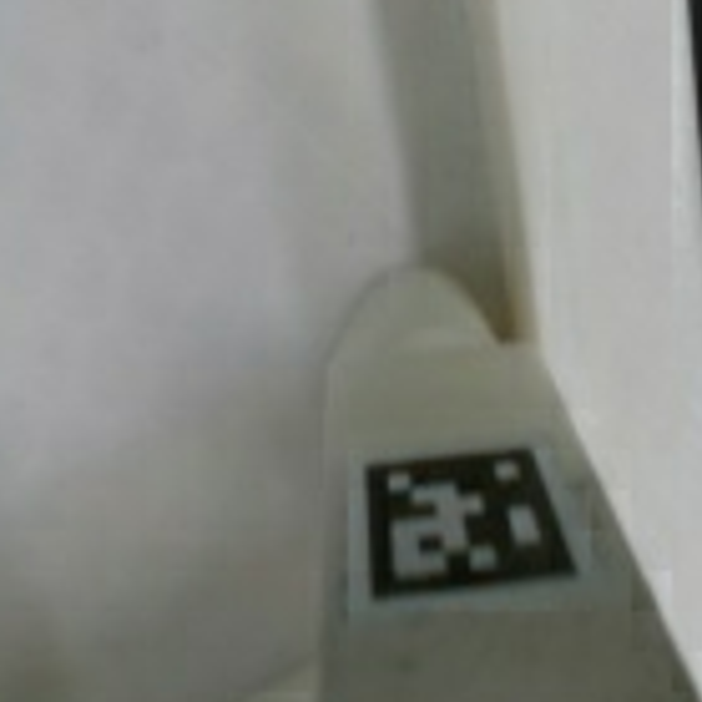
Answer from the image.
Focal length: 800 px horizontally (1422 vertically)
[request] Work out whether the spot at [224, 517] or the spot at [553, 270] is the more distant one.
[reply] The spot at [224, 517]
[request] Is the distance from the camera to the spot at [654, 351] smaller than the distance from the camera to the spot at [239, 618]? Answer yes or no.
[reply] Yes
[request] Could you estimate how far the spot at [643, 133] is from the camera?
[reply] Roughly 11.1 cm
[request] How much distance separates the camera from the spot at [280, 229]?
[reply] Roughly 13.8 cm
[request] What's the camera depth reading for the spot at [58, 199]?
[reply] Roughly 13.6 cm
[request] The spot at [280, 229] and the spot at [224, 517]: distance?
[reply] Roughly 3.1 cm
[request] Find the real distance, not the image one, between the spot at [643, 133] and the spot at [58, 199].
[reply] Roughly 9.3 cm
